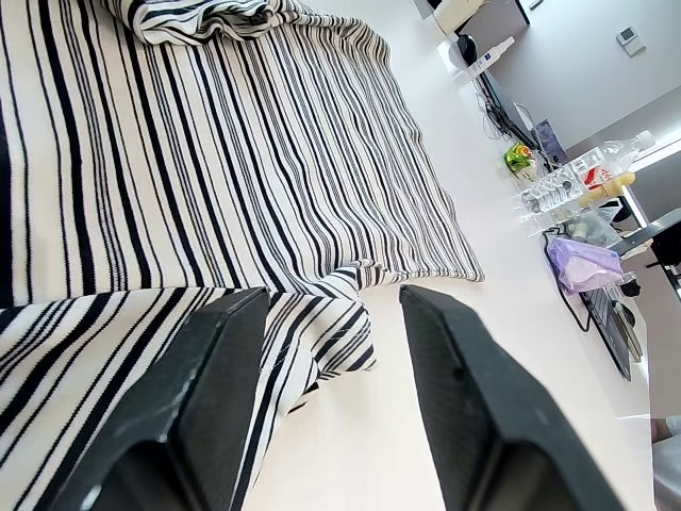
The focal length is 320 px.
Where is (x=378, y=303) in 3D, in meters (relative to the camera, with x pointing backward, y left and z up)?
(-0.214, -0.026, -0.020)

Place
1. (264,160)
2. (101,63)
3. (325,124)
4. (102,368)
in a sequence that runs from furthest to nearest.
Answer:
(325,124) > (264,160) > (101,63) > (102,368)

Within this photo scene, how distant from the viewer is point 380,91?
367 mm

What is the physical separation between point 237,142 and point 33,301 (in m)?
0.127

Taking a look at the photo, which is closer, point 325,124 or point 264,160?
point 264,160

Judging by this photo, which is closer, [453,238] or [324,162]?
[324,162]

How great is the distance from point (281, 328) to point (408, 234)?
0.526 ft

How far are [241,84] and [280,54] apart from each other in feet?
0.237

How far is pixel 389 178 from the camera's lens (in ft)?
0.971

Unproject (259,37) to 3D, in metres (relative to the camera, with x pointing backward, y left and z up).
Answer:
(-0.243, 0.059, 0.177)

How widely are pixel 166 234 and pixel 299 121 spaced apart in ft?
0.475

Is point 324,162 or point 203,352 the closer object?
point 203,352

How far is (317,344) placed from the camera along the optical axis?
6.21 inches

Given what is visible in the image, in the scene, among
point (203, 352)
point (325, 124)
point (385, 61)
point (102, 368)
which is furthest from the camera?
point (385, 61)

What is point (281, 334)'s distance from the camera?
15.1 cm

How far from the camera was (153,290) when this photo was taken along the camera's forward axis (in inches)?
4.71

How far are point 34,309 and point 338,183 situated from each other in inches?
7.38

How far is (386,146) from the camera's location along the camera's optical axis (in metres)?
0.326

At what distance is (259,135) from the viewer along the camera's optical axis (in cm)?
20.0

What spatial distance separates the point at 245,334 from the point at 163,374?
0.025 metres

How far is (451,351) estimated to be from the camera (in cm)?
6.5

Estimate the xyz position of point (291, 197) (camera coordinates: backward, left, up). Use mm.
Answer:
(-193, 28, 46)

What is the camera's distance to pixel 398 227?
0.889 feet
